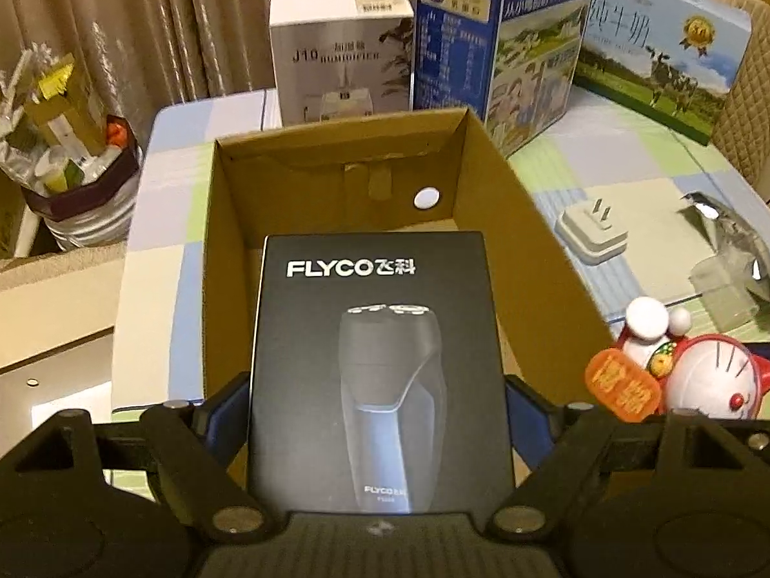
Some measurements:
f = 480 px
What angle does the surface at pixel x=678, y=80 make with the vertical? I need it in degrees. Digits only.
0
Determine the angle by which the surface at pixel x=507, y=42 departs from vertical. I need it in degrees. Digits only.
1
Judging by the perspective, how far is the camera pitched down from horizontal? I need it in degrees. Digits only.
53
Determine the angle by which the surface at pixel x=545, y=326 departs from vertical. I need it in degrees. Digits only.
1
